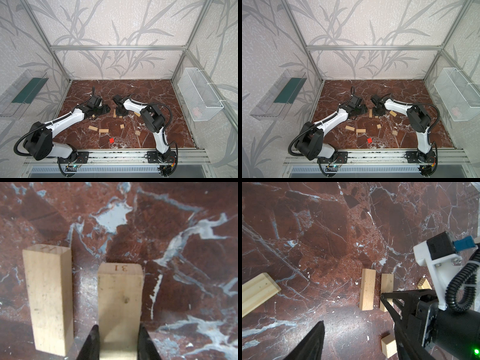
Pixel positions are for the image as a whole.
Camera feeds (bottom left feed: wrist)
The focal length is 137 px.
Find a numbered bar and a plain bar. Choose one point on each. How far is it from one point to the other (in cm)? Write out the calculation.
Numbered bar: pixel (120, 297), depth ≈ 7.6 cm
Plain bar: pixel (48, 300), depth ≈ 8.9 cm
Gap in the image plane ≈ 4.6 cm
Depth gap = 8.9 - 7.6 = 1.3 cm
Distance = √(gap in the image plane² + depth gap²) = √(4.6² + 1.3²) = 4.8 cm
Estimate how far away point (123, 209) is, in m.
0.080
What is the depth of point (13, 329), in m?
0.124
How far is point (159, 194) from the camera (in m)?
0.074
